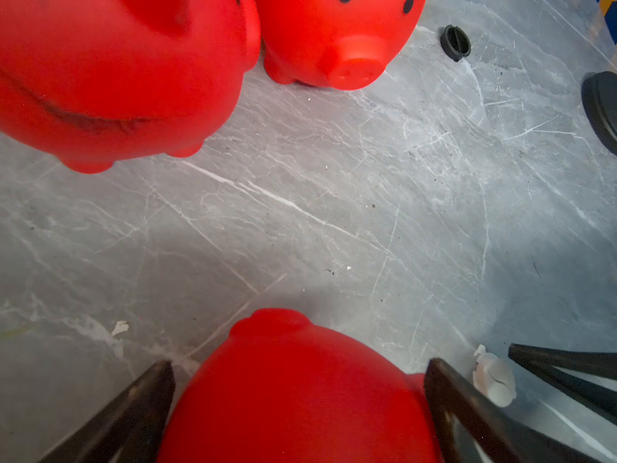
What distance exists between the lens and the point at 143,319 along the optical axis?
13.4 centimetres

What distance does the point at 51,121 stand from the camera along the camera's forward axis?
0.082 meters

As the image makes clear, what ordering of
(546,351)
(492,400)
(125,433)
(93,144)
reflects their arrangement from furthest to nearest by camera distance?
(492,400) → (546,351) → (93,144) → (125,433)

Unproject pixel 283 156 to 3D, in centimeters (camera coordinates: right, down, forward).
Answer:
(-1.8, -5.0, 18.1)

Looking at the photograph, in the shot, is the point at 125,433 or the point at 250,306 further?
the point at 250,306

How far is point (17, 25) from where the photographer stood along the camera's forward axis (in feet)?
0.210

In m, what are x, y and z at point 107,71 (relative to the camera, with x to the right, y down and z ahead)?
(-0.061, -0.046, 0.076)

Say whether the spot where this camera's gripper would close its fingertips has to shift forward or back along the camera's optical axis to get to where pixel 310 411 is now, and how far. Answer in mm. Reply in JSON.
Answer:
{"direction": "back", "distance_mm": 22}

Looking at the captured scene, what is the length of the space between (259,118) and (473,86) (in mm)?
239

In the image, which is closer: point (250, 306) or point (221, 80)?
point (221, 80)

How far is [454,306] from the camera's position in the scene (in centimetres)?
21.0

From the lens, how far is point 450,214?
0.746 ft

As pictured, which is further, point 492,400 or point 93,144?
point 492,400

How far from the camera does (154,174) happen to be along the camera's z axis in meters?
0.149

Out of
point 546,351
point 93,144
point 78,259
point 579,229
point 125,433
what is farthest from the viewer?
point 579,229

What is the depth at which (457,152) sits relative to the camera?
0.246m

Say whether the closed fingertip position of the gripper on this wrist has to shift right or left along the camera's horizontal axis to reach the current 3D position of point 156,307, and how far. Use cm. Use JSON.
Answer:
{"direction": "left", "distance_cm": 7.9}

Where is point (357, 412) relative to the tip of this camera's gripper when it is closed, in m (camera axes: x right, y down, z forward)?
(0.017, 0.001, -0.018)

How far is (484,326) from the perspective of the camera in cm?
21.7

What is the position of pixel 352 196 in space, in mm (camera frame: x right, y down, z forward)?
(32, -25, 195)

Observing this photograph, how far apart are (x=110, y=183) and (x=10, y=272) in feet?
0.188

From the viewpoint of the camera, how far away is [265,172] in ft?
0.569

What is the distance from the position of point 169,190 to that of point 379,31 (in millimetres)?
141

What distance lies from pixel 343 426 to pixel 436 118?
0.833 feet

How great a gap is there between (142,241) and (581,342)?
0.382 meters

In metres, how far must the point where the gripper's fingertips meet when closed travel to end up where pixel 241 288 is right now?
0.072
